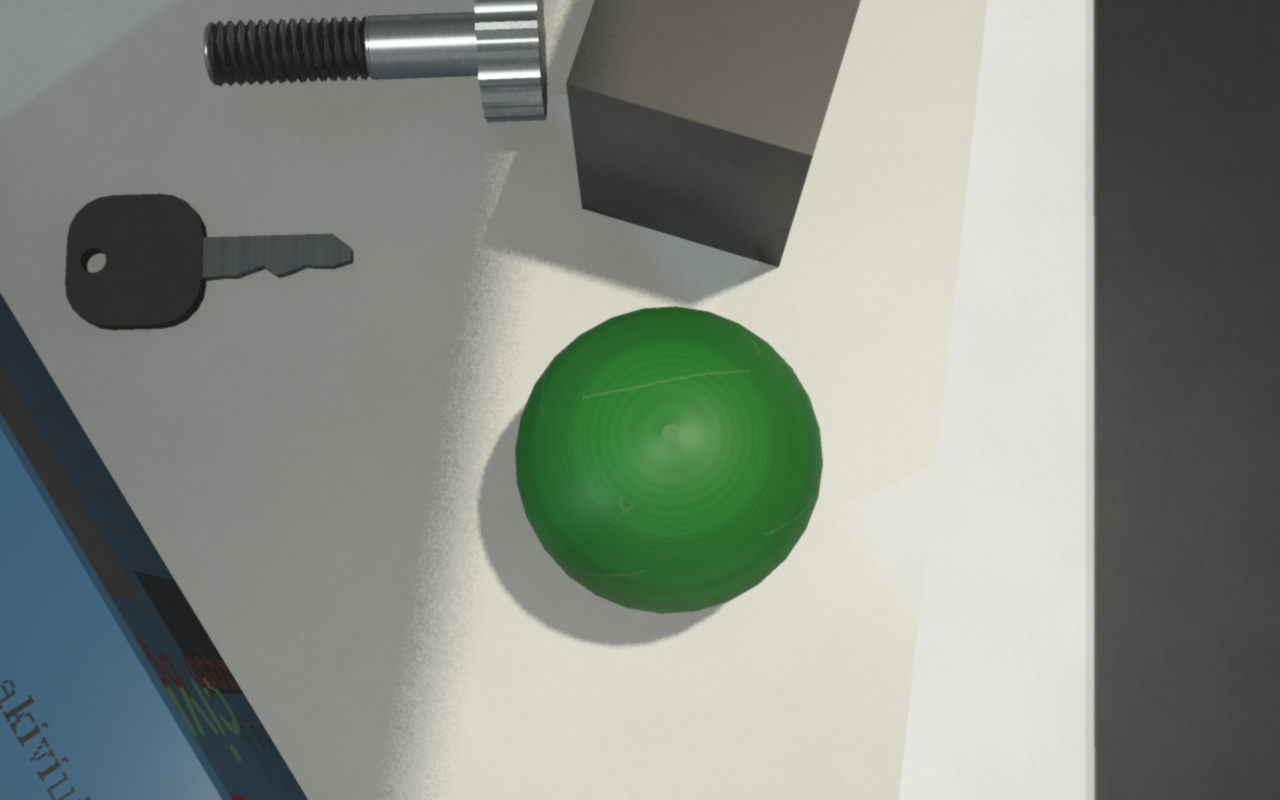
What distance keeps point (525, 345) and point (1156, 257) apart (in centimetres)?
110.2

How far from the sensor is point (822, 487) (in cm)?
23.5

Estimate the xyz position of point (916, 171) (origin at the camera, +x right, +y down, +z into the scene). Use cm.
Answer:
(4.4, -3.7, 24.5)

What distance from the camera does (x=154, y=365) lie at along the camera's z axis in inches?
9.43

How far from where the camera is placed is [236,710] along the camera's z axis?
8.60 inches

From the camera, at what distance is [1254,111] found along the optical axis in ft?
4.165

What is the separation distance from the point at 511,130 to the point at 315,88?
33 millimetres

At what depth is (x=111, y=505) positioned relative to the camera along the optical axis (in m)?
0.224

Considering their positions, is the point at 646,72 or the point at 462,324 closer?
the point at 646,72

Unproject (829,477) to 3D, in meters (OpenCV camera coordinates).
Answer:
(0.029, 0.012, 0.236)

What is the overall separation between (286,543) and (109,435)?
3.3 centimetres

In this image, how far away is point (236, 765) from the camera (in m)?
0.201

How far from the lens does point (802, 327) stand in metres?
0.240

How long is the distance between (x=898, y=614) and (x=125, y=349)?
0.127 metres

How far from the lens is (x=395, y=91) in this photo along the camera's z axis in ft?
0.815

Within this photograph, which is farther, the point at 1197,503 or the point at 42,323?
the point at 1197,503

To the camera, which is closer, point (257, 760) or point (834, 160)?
point (257, 760)

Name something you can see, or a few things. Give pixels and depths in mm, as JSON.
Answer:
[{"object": "ball", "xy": [668, 459], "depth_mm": 193}, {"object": "key", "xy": [170, 260], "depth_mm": 240}]
